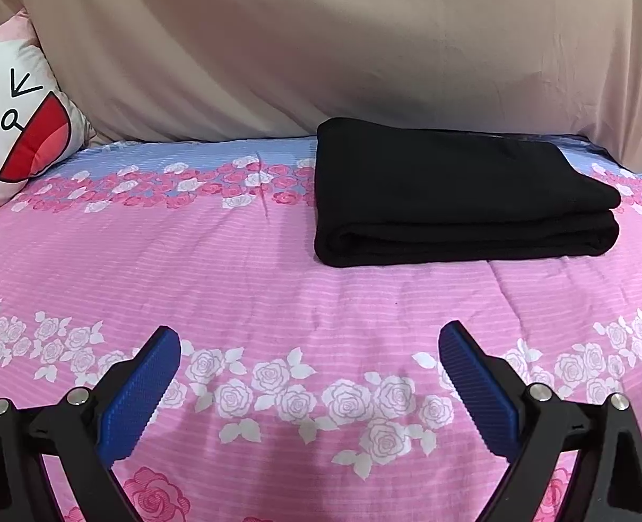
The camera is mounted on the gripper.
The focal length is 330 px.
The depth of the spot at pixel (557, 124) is 39 centimeters.
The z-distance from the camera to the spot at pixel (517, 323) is 19 centimeters.
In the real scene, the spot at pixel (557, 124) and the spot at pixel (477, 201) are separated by 35 centimeters, point to point.
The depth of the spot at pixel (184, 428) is 14 centimeters.
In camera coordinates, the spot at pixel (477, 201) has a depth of 22 centimeters.
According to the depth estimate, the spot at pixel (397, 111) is 39 centimeters from the camera.
